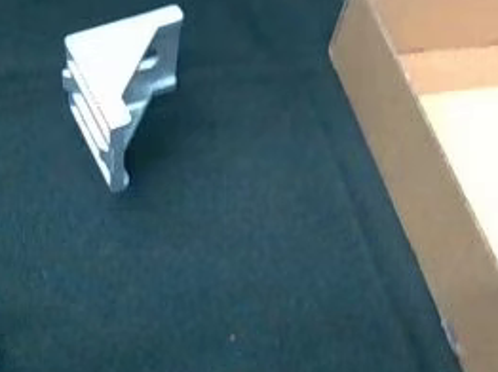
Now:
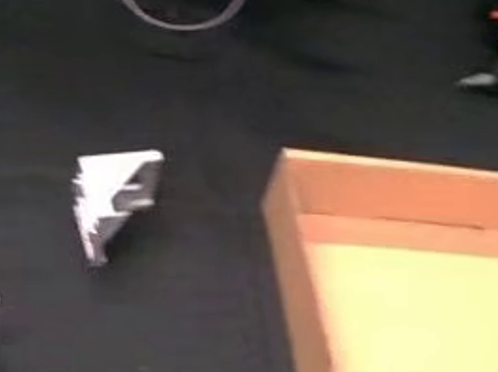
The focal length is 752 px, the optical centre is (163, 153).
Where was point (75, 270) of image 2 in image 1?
[89, 204]
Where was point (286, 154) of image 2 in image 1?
out of view
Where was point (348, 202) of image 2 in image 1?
[448, 29]
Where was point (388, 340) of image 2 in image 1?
out of view
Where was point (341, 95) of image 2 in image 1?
out of view
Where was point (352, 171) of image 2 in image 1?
out of view
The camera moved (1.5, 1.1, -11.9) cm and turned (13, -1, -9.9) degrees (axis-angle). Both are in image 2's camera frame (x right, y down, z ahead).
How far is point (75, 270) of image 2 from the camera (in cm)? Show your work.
Same point in image 1: (89, 204)
Lens distortion: small
Corrected for the turn = (89, 204) rotated by (-13, 1, 9.9) degrees = (76, 367)
Disparity in y = 367 − 270 = 97 px
Pixels from centre = 367 − 153 = 214 px
Depth = (focal length × move down − pixels from centre × move ahead) / disparity = (752 × 1.1 − 214 × (-11.9)) / 97 = (827.2 − (-2546.6)) / 97 = 3373.8 / 97 = 34.8 cm
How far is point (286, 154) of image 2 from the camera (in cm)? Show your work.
Same point in image 1: out of view, so can't triangulate
Depth ≈ 37.9 cm
